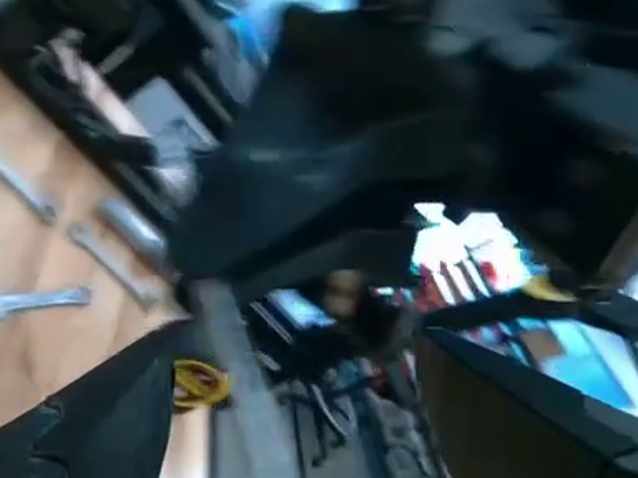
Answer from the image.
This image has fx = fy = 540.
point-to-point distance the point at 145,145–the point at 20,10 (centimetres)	18.0
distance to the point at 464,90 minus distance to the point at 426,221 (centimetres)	-3.3
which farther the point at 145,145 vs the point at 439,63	point at 145,145
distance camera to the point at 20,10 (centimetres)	48.3
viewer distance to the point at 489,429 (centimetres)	8.3
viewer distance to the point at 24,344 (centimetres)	36.3
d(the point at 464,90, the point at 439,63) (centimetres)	0.9
